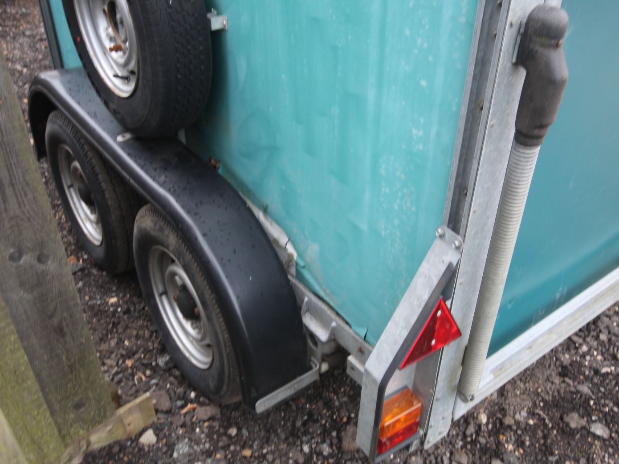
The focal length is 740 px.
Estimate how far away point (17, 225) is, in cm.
153.0
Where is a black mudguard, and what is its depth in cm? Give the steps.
Location: (201, 228)
Opposite edges: (65, 72), (308, 367)
Apparent size = sqrt((308 - 65)^2 + (367 - 72)^2) = 382 px
True size: about 91.8 cm
Depth = focal length * true size / apparent size = 740 * 91.8 / 382 = 177.8 cm
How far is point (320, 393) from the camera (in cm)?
215.2
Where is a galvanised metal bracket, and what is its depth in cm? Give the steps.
Location: (404, 336)
Opposite edges: (360, 446), (449, 230)
Apparent size = sqrt((449 - 360)^2 + (446 - 230)^2) = 234 px
True size: about 43.1 cm
Depth = focal length * true size / apparent size = 740 * 43.1 / 234 = 136.3 cm
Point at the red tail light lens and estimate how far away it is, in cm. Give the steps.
Location: (433, 334)
Opposite edges: (401, 368), (449, 310)
Apparent size = sqrt((449 - 401)^2 + (368 - 310)^2) = 75 px
True size: about 14.2 cm
Depth = focal length * true size / apparent size = 740 * 14.2 / 75 = 140.1 cm
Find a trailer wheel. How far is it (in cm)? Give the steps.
Location: (185, 308)
Opposite edges: (142, 209), (227, 402)
Apparent size = sqrt((227 - 142)^2 + (402 - 209)^2) = 211 px
True size: about 57.8 cm
Depth = focal length * true size / apparent size = 740 * 57.8 / 211 = 202.7 cm
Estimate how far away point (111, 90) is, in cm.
196.1
